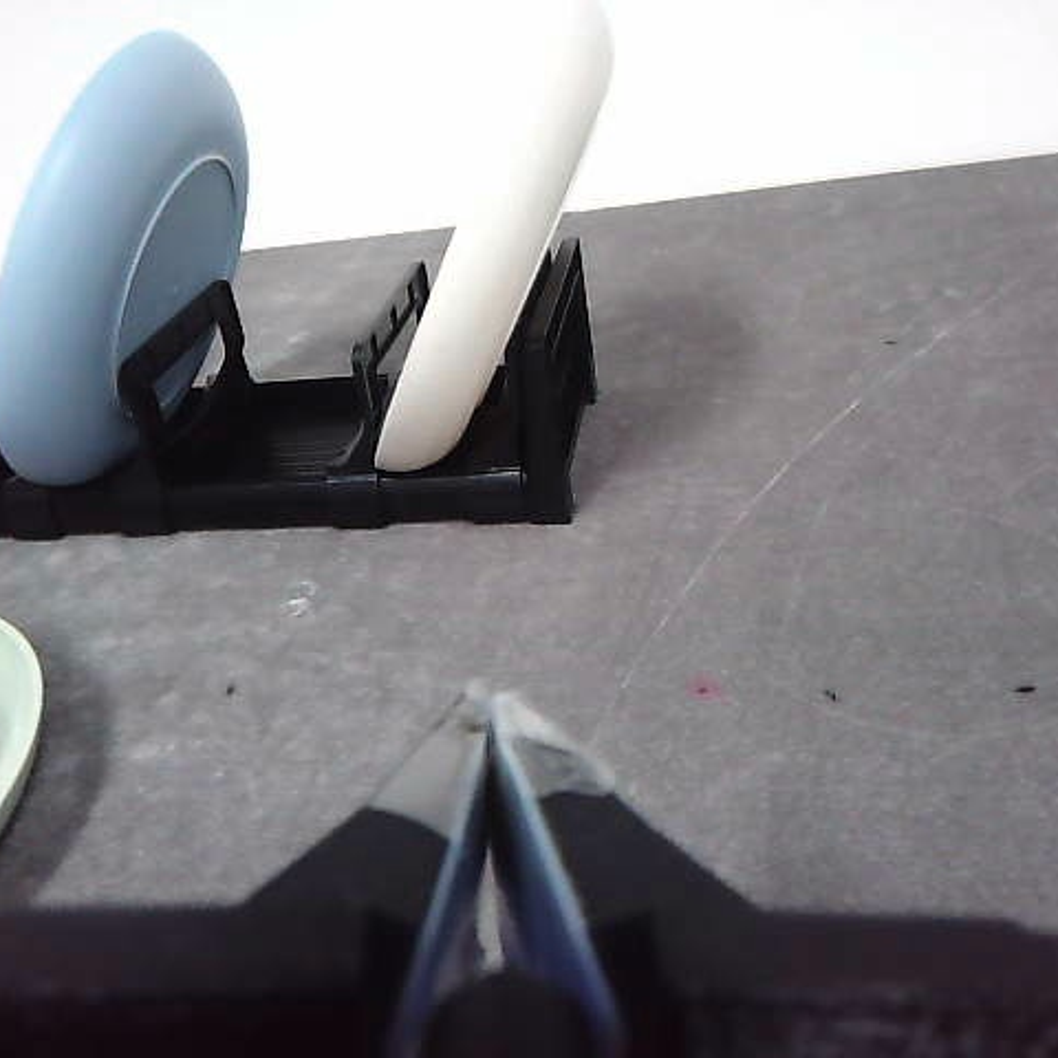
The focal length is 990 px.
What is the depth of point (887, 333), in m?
0.484
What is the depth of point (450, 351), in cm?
32.5
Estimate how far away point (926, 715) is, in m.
0.279
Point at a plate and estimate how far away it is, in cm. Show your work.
Pixel: (128, 225)
Opposite edges: (11, 468), (213, 64)
Apparent span = sqrt((213 - 11)**2 + (468 - 64)**2) = 452 px
Actual span ~ 18.0 cm
Depth = focal length * actual span / apparent span = 990 * 18.0 / 452 = 39.4 cm
